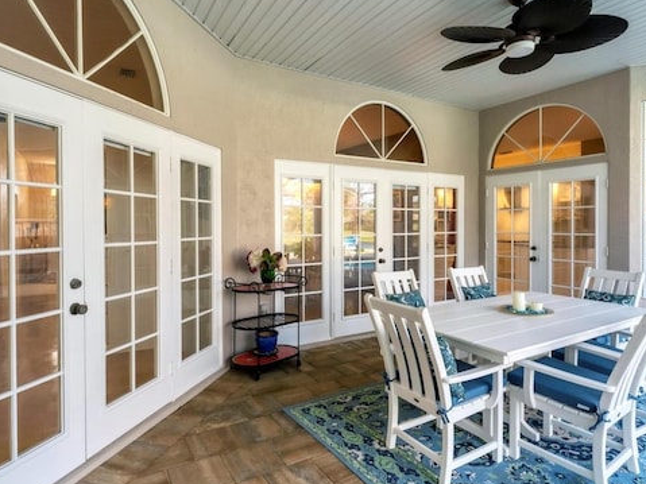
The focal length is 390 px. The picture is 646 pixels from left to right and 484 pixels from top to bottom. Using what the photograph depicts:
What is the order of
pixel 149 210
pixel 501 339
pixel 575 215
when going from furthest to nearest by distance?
1. pixel 575 215
2. pixel 149 210
3. pixel 501 339

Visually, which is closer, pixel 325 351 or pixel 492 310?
pixel 492 310

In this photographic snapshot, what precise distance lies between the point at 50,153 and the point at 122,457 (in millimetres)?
1839

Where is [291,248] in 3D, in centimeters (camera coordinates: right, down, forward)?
(-36, 7, 446)

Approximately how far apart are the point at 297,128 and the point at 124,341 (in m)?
2.85

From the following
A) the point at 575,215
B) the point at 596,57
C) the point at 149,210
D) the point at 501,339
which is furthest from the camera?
the point at 575,215

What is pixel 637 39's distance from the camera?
3.63 meters

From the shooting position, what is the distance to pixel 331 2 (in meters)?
2.97

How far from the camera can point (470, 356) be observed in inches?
134

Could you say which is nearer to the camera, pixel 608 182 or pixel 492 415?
pixel 492 415

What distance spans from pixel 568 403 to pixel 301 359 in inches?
99.3

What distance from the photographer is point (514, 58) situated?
2.90 metres

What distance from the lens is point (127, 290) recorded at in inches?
102

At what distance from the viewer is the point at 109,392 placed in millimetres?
2496

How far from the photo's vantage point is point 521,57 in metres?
2.83

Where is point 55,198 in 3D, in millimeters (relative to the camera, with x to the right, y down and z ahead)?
(-1464, -239, 2089)

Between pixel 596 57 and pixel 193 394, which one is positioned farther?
pixel 596 57

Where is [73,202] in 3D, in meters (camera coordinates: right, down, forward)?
(-1.42, -0.22, 2.16)

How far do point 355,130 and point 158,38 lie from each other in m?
2.63

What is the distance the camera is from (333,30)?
135 inches

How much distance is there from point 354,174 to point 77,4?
3205 mm

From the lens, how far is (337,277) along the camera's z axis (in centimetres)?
474

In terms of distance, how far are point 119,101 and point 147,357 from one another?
5.83 ft
